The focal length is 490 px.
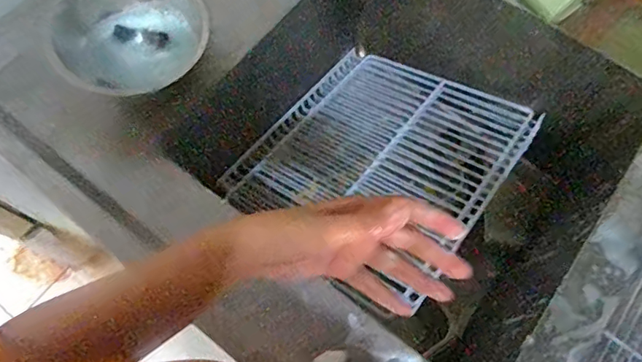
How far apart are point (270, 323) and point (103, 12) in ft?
1.372

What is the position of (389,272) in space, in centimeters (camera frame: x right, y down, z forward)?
(5.1, 6.8, 36.5)

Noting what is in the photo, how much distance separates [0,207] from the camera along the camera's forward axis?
0.949m

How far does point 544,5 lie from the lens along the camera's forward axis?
694 millimetres

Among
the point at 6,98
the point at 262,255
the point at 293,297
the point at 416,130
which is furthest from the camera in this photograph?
the point at 416,130

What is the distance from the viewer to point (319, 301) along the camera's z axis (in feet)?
1.671

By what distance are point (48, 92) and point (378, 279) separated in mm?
466

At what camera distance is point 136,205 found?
660mm

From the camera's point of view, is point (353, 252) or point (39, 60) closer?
point (353, 252)

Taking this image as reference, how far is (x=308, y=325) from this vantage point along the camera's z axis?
0.503 m

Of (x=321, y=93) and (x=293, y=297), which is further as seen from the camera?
(x=321, y=93)

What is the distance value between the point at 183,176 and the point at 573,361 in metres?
0.515

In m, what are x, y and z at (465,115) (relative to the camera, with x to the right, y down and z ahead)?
(0.240, -0.108, 0.816)

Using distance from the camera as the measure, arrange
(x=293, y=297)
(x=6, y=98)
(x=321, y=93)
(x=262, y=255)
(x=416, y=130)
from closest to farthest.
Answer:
(x=262, y=255)
(x=293, y=297)
(x=6, y=98)
(x=416, y=130)
(x=321, y=93)

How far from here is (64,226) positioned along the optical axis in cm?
111.1

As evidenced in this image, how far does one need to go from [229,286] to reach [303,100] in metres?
0.605

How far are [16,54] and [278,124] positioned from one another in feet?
1.294

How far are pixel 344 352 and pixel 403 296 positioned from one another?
0.522 ft

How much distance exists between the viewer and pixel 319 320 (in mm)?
506

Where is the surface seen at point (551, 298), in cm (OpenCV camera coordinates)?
(24.5, 12.4, 52.2)

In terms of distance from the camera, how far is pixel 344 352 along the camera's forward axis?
0.499 meters

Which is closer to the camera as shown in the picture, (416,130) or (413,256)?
(413,256)

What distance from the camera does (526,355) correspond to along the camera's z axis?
50.4 cm
